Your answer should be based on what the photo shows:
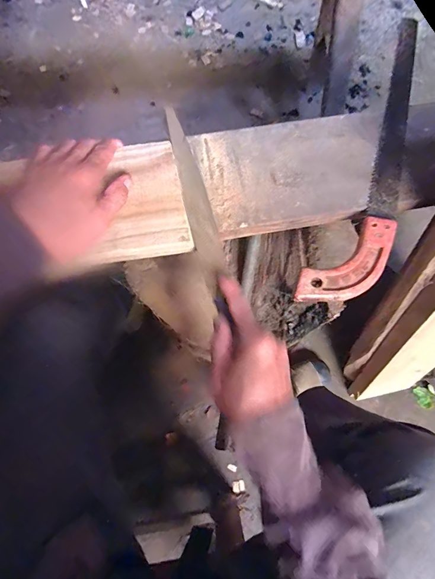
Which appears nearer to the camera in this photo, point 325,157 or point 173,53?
point 325,157

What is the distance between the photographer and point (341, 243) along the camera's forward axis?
51.9 cm

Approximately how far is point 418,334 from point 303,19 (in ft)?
3.813

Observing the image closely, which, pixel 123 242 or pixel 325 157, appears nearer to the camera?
pixel 123 242

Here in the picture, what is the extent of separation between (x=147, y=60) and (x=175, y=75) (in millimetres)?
120

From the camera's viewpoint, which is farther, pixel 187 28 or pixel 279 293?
pixel 187 28

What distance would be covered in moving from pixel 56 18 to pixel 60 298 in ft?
3.354

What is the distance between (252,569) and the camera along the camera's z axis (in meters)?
0.374

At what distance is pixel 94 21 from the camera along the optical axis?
3.572ft

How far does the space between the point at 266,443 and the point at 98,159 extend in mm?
331

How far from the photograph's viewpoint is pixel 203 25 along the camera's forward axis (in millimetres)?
1115

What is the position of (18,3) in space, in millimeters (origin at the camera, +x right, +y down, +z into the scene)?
(-654, -938, 1114)

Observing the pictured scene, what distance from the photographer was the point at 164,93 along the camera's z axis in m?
1.035

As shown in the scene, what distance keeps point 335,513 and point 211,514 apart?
0.553 meters

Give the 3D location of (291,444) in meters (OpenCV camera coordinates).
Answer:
(0.062, 0.129, 0.282)

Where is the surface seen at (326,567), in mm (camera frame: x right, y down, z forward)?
(76, 195, 238)

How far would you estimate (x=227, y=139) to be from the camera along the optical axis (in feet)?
1.494

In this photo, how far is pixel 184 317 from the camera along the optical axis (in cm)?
53.3

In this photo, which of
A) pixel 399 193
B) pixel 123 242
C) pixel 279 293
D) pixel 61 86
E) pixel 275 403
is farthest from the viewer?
pixel 61 86

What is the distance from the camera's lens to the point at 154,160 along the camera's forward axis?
407 mm

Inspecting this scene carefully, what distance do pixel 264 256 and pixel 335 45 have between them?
0.476 meters

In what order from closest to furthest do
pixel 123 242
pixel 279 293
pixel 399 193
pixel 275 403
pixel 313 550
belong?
pixel 313 550 < pixel 275 403 < pixel 123 242 < pixel 399 193 < pixel 279 293

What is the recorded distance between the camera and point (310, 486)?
269 mm
